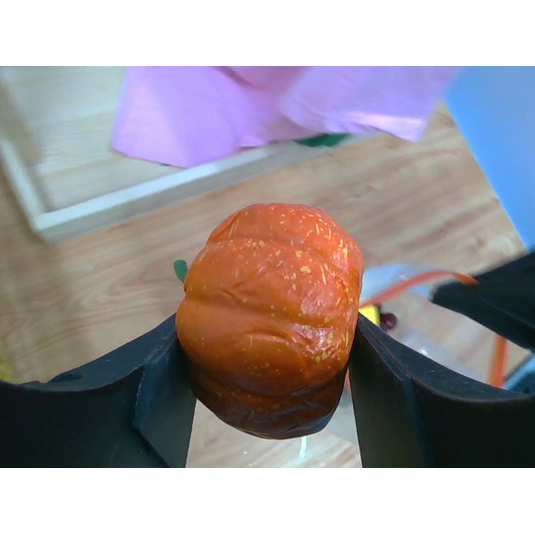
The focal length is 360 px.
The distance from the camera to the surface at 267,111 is nineteen inches.
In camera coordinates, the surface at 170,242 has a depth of eighteen inches.
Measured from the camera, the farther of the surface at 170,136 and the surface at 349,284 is the surface at 170,136.
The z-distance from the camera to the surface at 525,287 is nine inches.
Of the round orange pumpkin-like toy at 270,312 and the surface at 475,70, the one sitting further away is the surface at 475,70.
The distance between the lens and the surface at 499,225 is twenty-five inches.
